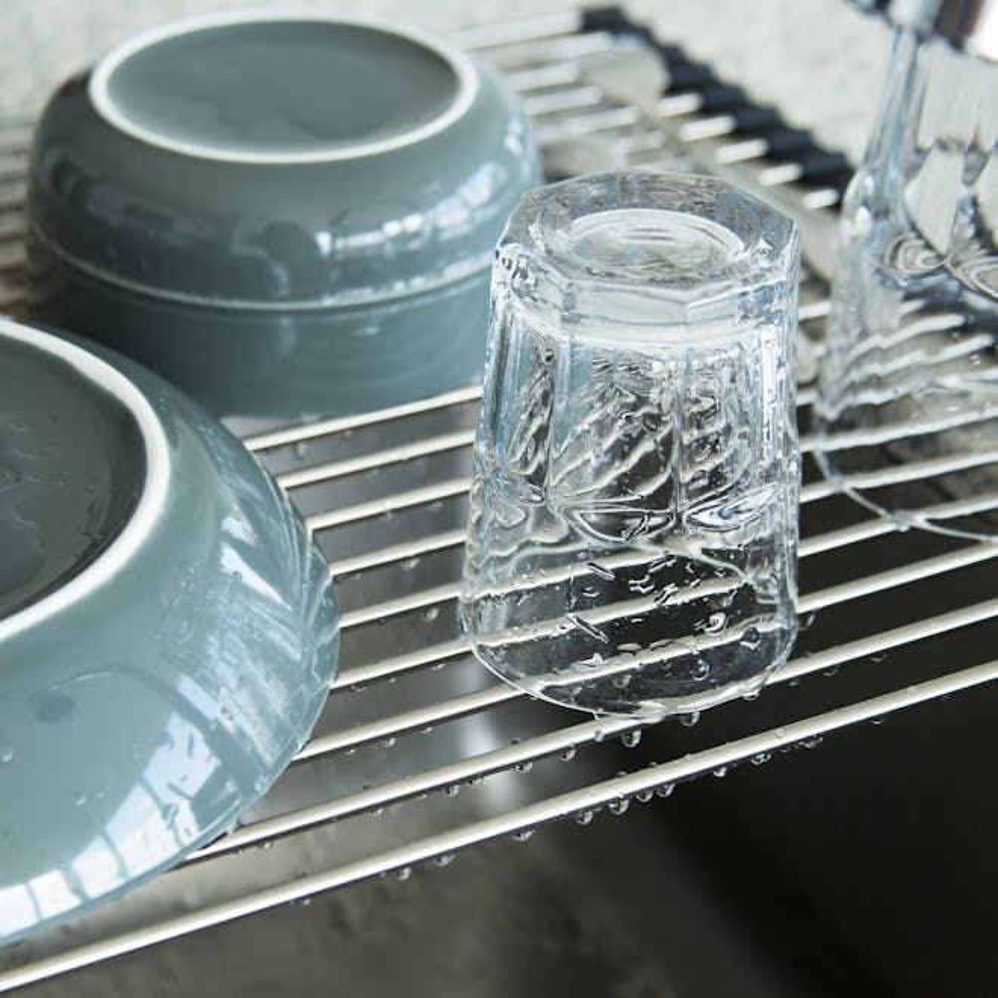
A grasp on the clear glass tumbler at 637,449 requires a jaw opening of about 6.9 cm.
The gray ceramic bowl at 278,207 is roughly 11.6 cm across.
Measured in 3D, the distance from the clear glass tumbler at 637,449 to the gray ceramic bowl at 278,207 is 11.4 cm.
The estimate for the length of the clear glass tumbler at 637,449 is 11.7 cm.
